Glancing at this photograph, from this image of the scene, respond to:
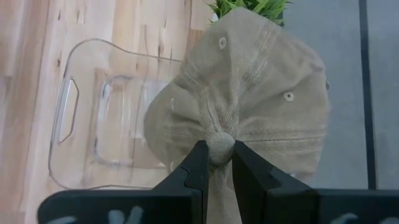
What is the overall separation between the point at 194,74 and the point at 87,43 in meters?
0.28

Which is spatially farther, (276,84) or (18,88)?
(18,88)

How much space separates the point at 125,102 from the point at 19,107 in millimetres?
149

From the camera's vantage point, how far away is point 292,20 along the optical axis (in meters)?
1.48

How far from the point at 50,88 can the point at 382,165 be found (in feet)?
6.78

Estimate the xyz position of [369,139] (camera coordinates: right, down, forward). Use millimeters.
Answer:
(1285, 196, 1523)

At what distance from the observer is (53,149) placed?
0.30 meters

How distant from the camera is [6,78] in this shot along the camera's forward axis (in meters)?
0.30

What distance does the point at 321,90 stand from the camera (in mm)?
147

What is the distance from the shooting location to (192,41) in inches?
14.54

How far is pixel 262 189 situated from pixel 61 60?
1.203 ft

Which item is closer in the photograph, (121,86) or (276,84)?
(276,84)

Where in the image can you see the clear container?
[94, 125]

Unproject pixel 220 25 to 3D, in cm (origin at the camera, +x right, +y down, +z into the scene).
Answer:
(1.4, -6.3, 14.4)

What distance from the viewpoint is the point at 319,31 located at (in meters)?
1.52

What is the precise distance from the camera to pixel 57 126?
30.7cm

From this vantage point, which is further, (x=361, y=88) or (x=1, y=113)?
(x=361, y=88)

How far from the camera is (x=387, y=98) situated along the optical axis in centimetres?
159.9
